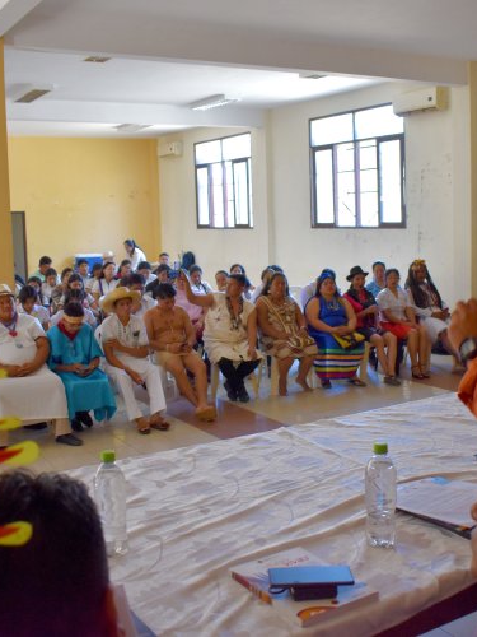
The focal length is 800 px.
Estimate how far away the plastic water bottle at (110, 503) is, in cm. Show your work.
Edges: (108, 450), (112, 555)
True size: about 27.2 cm
Size in the image = sqrt((112 - 108)^2 + (555 - 450)^2) = 105 px
Distance from the camera = focal length * true size / size in the image = 800 * 27.2 / 105 = 207.2 cm
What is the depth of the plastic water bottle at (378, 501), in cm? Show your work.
Edges: (380, 441), (380, 547)
True size: about 27.6 cm
Size in the image = 547 - 441 = 106 px
Distance from the camera = focal length * true size / size in the image = 800 * 27.6 / 106 = 208.3 cm
